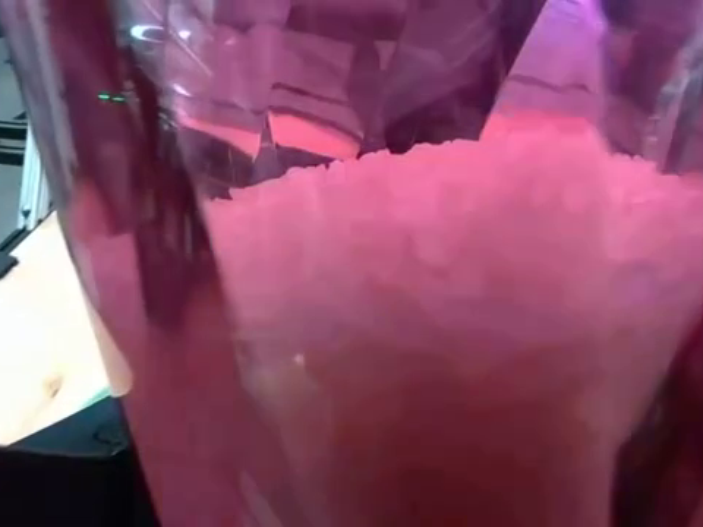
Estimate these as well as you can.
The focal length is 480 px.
How far away does the surface at (103, 504) sit from the point where this was shot? No need to be exact.
Answer:
53 millimeters from the camera.
How far away does the surface at (71, 483) sit from the point where this was shot? No need to be exact.
Answer:
47 millimeters from the camera.
How far away does the surface at (78, 469) sit from the point where this was shot? No need to be exact.
Answer:
48 millimeters from the camera.
